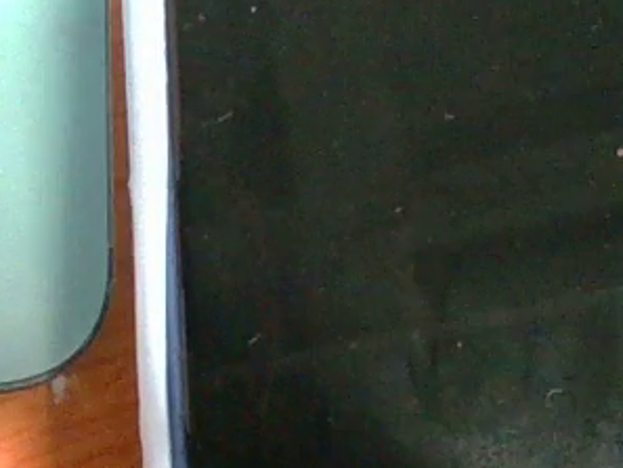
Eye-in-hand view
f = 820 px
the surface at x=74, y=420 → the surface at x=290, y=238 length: 1.2 in
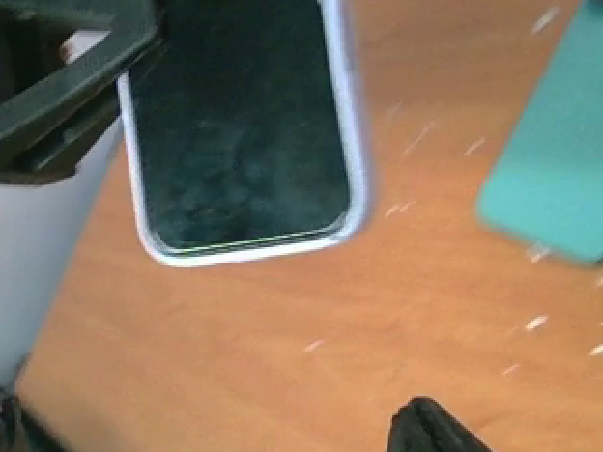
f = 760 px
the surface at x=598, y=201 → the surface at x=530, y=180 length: 1.3 in
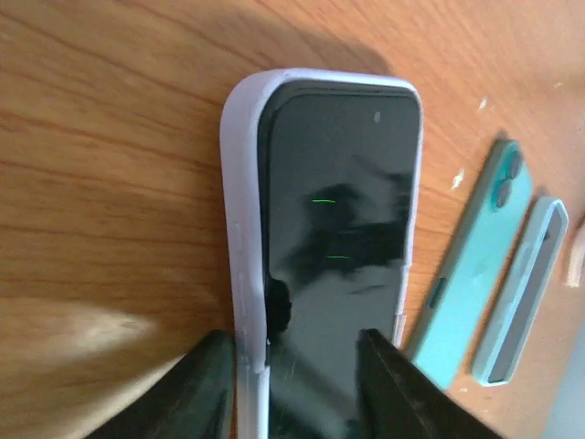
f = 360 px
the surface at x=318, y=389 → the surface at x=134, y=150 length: 3.4 in
